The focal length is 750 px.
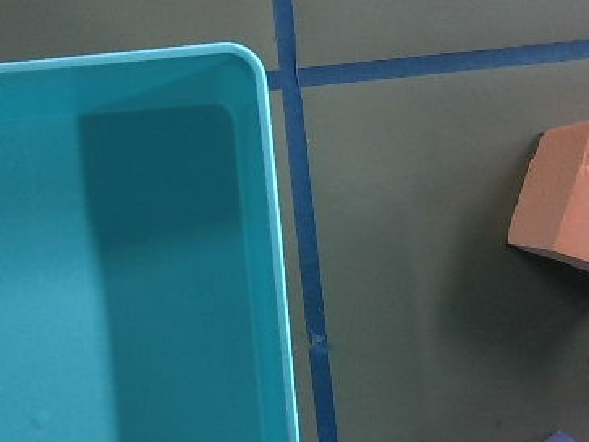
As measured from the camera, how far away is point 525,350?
401 mm

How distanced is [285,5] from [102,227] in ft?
0.481

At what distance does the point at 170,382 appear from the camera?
1.256ft

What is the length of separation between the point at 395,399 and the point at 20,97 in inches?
9.34

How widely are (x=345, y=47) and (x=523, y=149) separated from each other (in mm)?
106

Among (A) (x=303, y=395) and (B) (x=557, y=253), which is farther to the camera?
(A) (x=303, y=395)

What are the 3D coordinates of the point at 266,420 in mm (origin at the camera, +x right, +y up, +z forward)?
(-15, -100, 384)

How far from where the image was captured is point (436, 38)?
39.0 cm

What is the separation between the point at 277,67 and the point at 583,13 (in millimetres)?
162

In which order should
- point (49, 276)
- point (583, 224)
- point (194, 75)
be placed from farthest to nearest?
point (49, 276) → point (583, 224) → point (194, 75)

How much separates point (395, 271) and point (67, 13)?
213 mm

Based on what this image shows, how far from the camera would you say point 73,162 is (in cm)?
37.4

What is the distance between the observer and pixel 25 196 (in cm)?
37.2

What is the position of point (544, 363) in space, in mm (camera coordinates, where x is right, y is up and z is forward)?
(130, -74, 403)

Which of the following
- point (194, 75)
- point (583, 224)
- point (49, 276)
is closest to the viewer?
point (194, 75)

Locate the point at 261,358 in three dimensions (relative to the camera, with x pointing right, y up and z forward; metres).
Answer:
(-0.017, -0.069, 0.381)

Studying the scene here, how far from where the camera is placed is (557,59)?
39.6 cm

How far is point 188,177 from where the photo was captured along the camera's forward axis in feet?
1.245

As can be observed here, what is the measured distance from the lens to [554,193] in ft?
1.175

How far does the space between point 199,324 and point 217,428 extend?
54 mm

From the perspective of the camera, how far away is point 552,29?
0.396 m

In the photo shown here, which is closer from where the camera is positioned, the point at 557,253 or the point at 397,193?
the point at 557,253

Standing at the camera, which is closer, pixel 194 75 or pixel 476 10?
pixel 194 75
